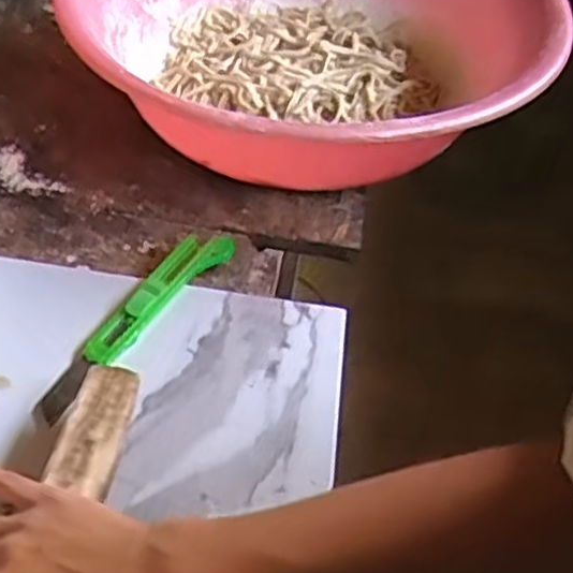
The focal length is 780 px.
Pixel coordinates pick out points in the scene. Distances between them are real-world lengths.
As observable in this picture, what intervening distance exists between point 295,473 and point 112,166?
0.318 metres

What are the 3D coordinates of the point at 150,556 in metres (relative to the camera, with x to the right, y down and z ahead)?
(-0.063, 0.124, 0.356)

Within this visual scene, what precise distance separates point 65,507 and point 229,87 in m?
0.427

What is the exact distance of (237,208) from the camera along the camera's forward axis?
0.631m

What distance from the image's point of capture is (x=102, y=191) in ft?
2.058

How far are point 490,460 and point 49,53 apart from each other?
58.8 centimetres

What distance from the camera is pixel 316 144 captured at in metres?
0.530

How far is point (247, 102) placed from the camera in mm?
679

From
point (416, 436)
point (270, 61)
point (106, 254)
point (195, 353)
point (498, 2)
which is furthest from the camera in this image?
point (416, 436)

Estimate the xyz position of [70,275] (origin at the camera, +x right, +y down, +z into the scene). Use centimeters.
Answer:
(-15.9, -0.8, 56.0)

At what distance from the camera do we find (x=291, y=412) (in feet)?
1.658

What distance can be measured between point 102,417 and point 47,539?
89mm

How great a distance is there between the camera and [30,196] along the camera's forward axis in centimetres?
61.8

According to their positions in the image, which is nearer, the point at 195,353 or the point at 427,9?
the point at 195,353

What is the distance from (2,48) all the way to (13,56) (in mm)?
17

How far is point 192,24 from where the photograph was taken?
775mm

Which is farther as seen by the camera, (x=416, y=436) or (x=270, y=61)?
(x=416, y=436)

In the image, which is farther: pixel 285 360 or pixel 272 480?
pixel 285 360

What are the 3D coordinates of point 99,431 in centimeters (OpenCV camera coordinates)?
(-10.6, 8.3, 43.6)

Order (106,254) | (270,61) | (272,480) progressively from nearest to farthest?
(272,480) < (106,254) < (270,61)

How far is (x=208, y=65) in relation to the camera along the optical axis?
0.719 meters

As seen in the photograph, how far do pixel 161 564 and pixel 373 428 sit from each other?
1.058 metres

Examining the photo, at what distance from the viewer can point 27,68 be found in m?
0.734
